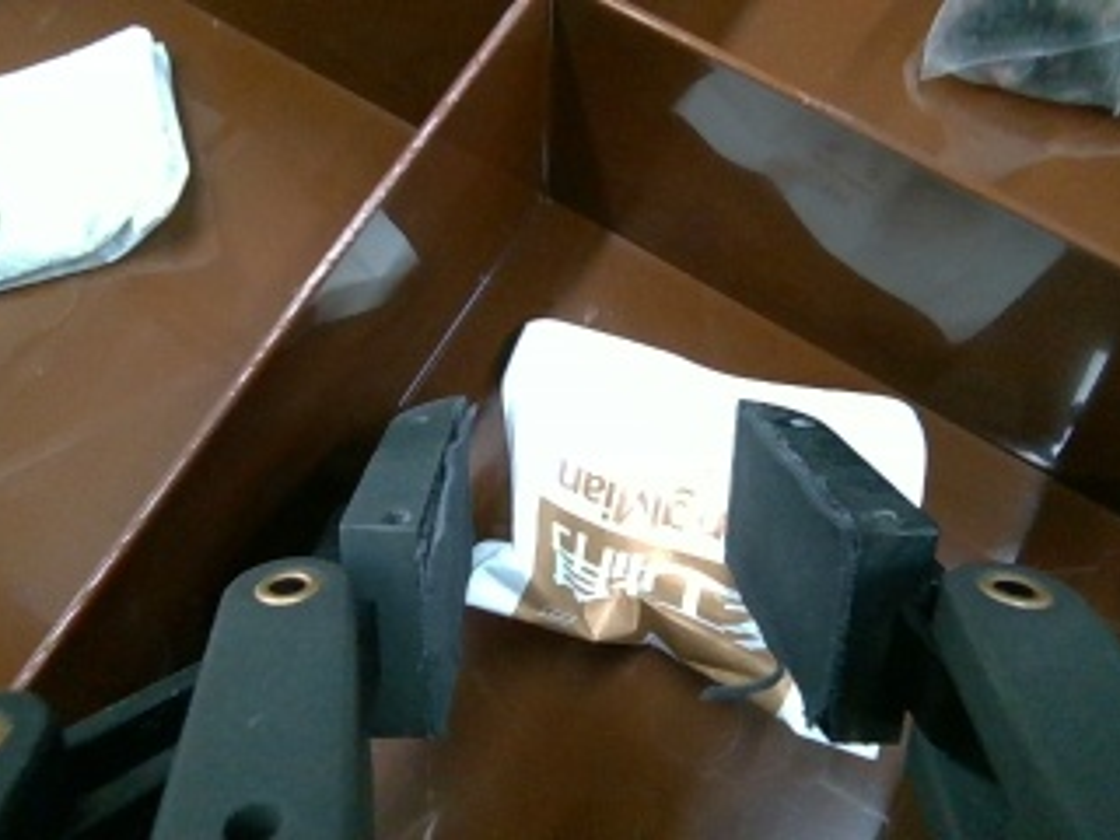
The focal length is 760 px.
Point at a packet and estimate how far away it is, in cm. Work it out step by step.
Location: (610, 572)
Endpoints: (633, 641), (734, 380)
Span in the image = √((734 − 633)² + (641 − 380)²) = 280 px
Actual span ≈ 4.3 cm
Distance from the camera = focal length × actual span / span in the image = 760 × 4.3 / 280 = 11.7 cm
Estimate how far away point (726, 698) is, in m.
0.113
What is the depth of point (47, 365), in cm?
12.7
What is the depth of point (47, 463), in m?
0.124
